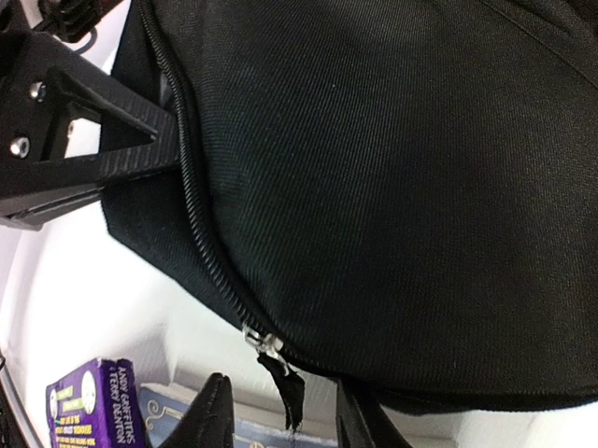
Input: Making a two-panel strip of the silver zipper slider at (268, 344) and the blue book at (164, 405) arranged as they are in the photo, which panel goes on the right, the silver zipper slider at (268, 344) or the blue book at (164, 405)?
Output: the silver zipper slider
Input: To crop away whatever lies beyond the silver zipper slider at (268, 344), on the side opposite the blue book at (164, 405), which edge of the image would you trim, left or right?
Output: right
